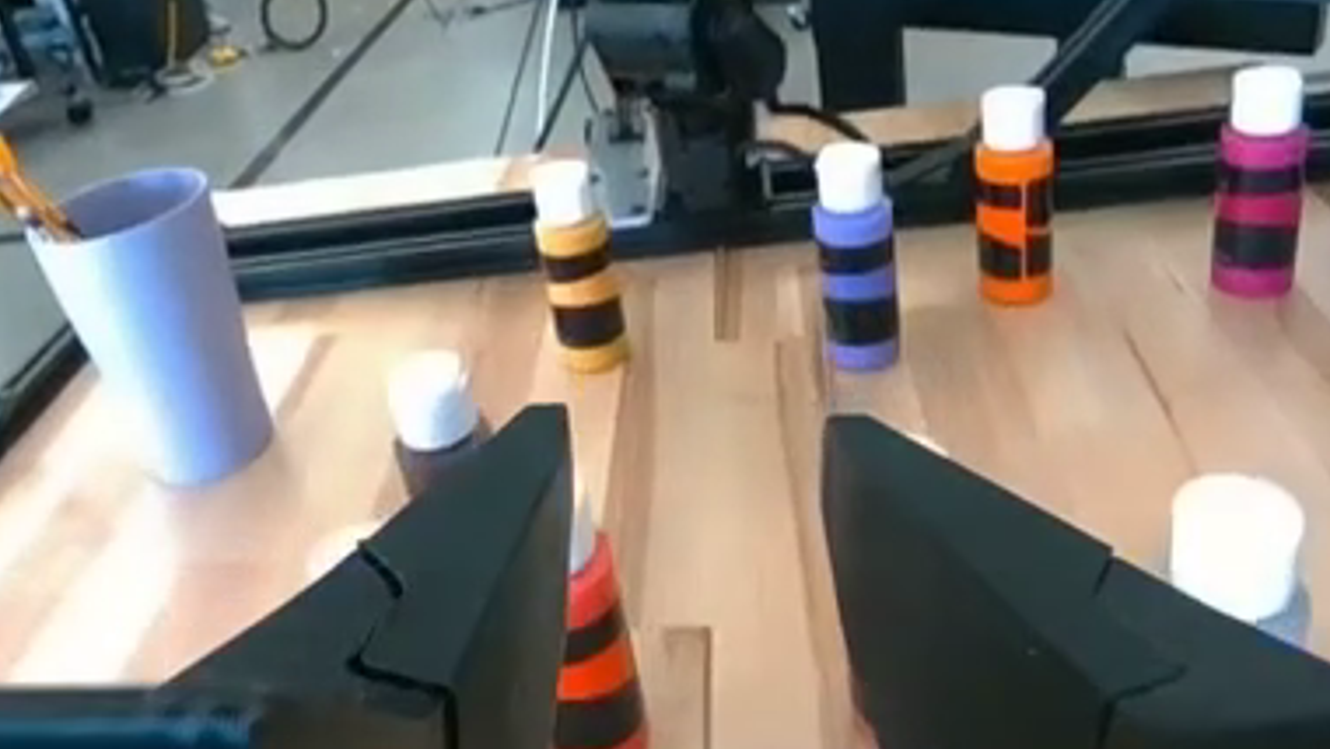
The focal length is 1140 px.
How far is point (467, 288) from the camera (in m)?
0.644
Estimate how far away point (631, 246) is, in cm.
63.9
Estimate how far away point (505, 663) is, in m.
0.074
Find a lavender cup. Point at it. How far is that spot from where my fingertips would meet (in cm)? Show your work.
Where the fingertips would meet: at (699, 457), depth ≈ 11.0 cm
Lavender cup: at (180, 320), depth ≈ 48.1 cm
Ahead = object depth − fingertip depth = 48.1 − 11.0 = 37.1 cm
Right of the fingertips ≈ -18.6 cm
Down from the fingertips ≈ 0.7 cm
Total distance = √(ahead² + right² + down²) = √(37.1² + (-18.6)² + 0.7²) = 41.5 cm
